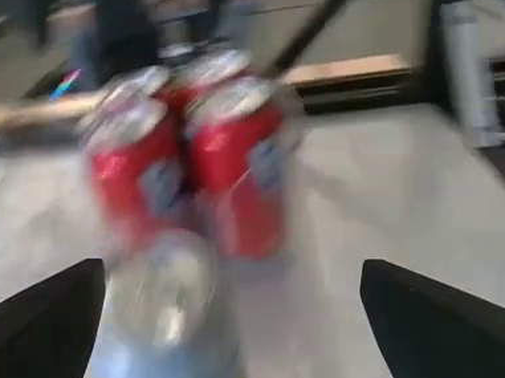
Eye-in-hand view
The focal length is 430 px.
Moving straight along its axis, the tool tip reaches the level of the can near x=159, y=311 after 44 mm.
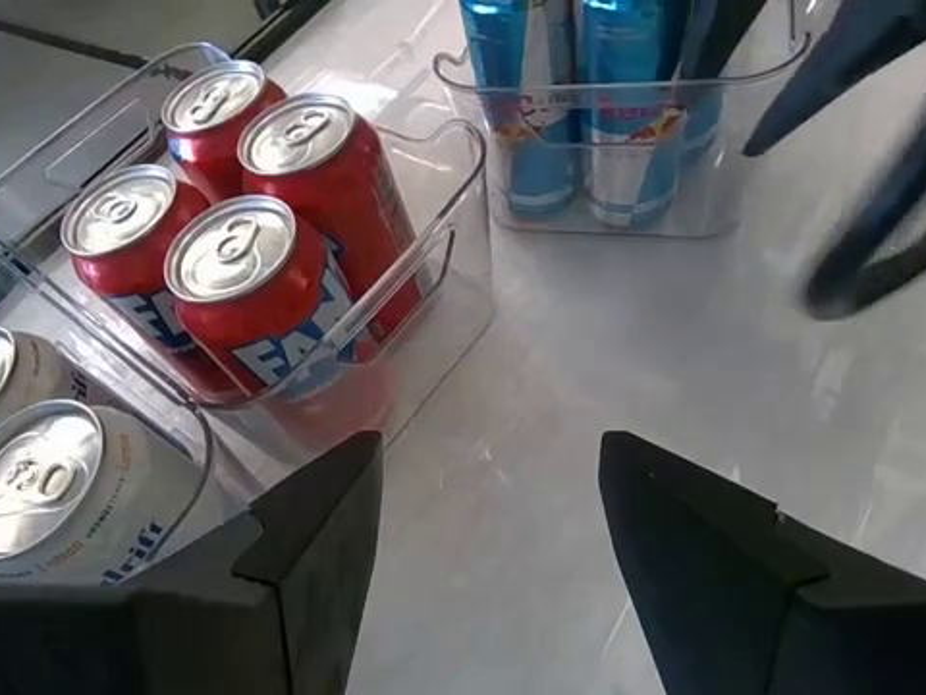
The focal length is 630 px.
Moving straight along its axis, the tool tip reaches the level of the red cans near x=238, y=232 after 149 mm.
